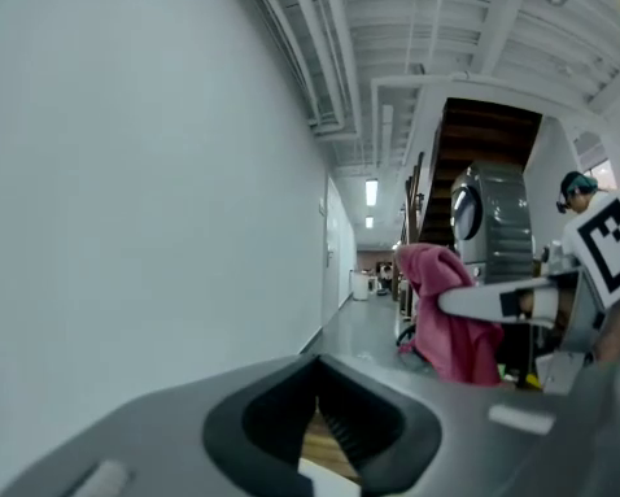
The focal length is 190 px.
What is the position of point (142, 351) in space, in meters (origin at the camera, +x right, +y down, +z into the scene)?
(-0.426, 0.253, 0.367)

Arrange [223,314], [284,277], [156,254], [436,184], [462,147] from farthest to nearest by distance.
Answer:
[436,184]
[462,147]
[284,277]
[223,314]
[156,254]

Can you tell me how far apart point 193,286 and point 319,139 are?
1.974 meters

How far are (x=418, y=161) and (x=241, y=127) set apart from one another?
2461 millimetres

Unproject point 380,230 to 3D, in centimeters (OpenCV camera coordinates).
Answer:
(163.3, -43.0, 438.2)

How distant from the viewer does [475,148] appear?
5.429ft

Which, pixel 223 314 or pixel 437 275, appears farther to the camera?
pixel 223 314

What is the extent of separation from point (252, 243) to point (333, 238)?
1.932 meters

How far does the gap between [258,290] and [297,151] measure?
43.86 inches

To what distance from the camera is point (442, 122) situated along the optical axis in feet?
5.160

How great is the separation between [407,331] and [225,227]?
1570 mm

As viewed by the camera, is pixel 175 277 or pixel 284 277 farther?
pixel 284 277

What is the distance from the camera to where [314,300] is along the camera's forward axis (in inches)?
73.72

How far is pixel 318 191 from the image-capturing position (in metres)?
2.040

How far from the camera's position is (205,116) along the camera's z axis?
588 millimetres

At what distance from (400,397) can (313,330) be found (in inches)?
75.15

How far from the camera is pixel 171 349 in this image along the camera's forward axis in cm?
45.3

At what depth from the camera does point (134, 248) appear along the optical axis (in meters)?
0.385

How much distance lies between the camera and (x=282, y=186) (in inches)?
47.28

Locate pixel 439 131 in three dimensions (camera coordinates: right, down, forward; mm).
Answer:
(1346, -1245, 1683)

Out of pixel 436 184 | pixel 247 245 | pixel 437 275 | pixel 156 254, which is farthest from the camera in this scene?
pixel 436 184

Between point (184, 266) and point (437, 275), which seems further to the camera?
point (184, 266)

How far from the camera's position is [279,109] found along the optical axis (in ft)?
3.749
